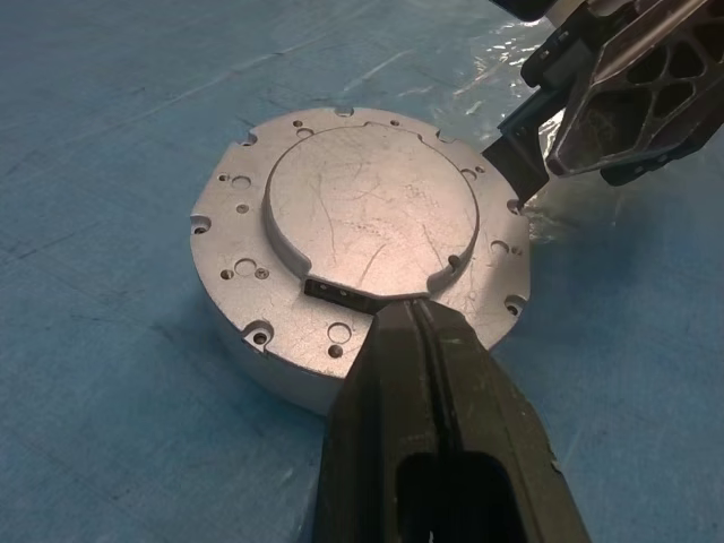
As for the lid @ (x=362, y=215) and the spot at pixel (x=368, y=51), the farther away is the spot at pixel (x=368, y=51).
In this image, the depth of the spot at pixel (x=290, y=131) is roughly 5.5 in.
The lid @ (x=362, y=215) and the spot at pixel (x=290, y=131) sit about 1.8 in from each other.
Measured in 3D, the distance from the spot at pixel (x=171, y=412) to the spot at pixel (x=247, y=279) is 1.9 in.
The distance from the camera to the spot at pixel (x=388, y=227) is 4.4 in.
